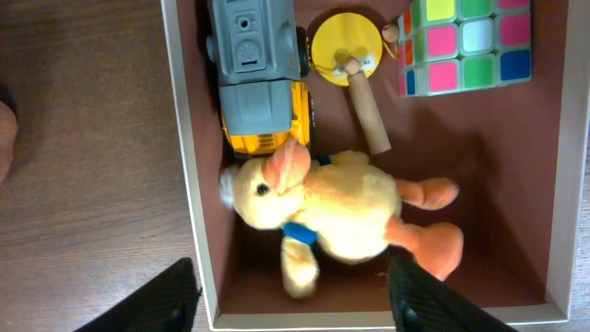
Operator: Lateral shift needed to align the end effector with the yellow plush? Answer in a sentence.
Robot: Taken left-right from the claw, the yellow plush is located 1.2 inches right.
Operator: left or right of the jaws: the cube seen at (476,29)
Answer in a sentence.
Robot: For alignment with the cube seen at (476,29), the direction of travel is right.
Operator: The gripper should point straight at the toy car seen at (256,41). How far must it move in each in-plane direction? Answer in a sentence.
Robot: Aiming the tool tip at the toy car without moving forward requires 0.8 inches left and 2.4 inches up.
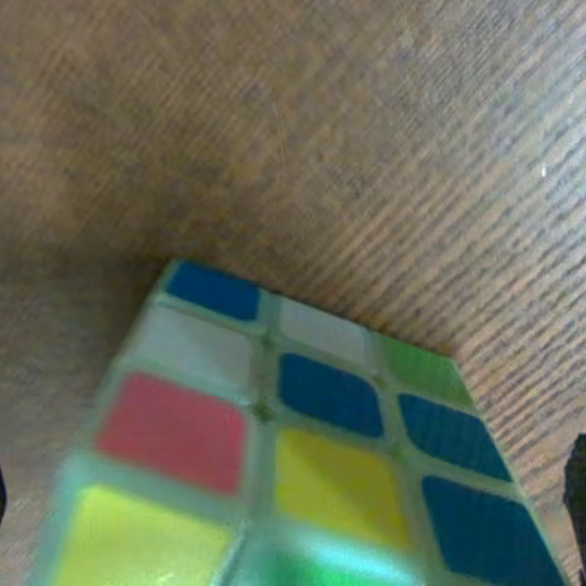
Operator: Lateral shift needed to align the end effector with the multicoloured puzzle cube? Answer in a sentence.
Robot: Taken left-right from the claw, the multicoloured puzzle cube is located 0.1 inches right.
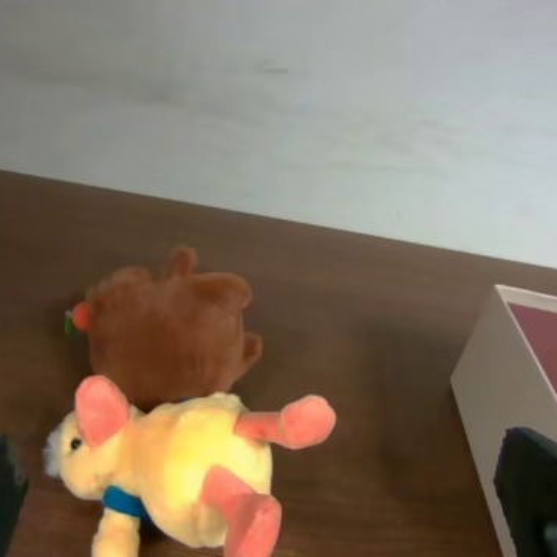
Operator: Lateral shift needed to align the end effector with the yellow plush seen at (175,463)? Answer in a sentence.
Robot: Taken left-right from the claw, the yellow plush seen at (175,463) is located 1.5 inches left.
